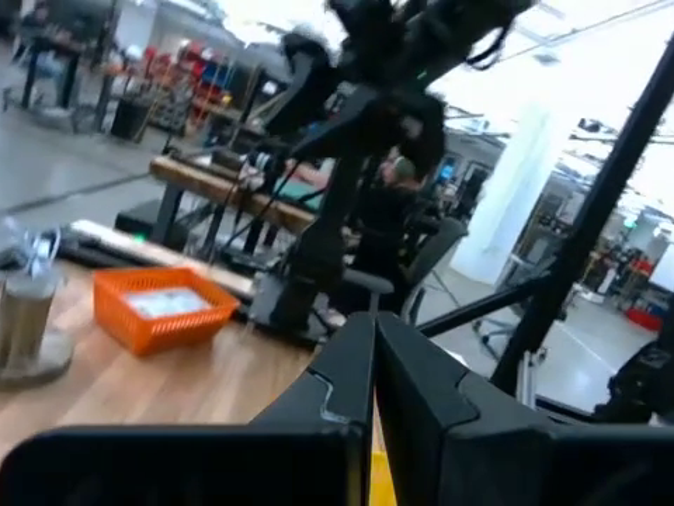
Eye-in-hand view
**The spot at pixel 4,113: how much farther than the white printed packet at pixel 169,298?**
Looks like 4.03 m.

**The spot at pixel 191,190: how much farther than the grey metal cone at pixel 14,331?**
Looks like 1.37 m.

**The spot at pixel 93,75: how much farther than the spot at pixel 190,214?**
Looks like 2.52 m.

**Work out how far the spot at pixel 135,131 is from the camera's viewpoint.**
Roughly 4.71 m.

